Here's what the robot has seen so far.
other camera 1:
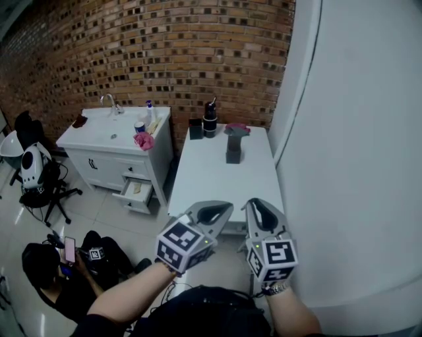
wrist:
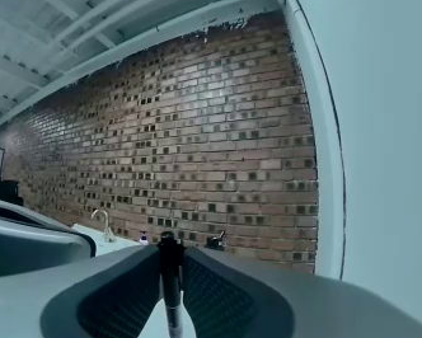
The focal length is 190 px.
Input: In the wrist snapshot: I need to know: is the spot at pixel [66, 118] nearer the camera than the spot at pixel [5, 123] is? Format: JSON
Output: {"estimate": true}
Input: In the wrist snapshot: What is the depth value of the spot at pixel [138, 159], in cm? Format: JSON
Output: {"estimate_cm": 136}
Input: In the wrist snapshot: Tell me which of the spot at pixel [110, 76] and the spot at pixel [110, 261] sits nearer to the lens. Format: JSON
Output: {"estimate": "spot at pixel [110, 261]"}
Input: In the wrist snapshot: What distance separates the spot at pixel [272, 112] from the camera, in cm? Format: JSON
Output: {"estimate_cm": 110}
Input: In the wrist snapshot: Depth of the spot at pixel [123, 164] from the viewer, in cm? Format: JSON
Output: {"estimate_cm": 140}
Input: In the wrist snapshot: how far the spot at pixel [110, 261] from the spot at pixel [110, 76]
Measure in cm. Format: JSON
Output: {"estimate_cm": 205}
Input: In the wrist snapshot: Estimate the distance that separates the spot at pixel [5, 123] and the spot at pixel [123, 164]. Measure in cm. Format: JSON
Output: {"estimate_cm": 436}
